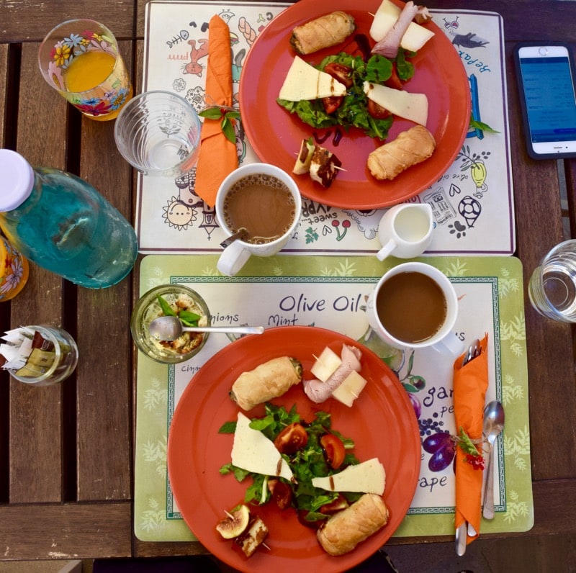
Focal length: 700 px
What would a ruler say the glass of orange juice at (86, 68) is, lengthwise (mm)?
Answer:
111
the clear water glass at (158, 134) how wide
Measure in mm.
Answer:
90
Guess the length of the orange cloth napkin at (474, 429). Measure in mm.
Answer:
215
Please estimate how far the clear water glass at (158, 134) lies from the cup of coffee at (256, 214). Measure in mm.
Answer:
150
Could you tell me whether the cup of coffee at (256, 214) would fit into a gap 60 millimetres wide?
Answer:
No
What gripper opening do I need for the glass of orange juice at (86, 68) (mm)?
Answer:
79
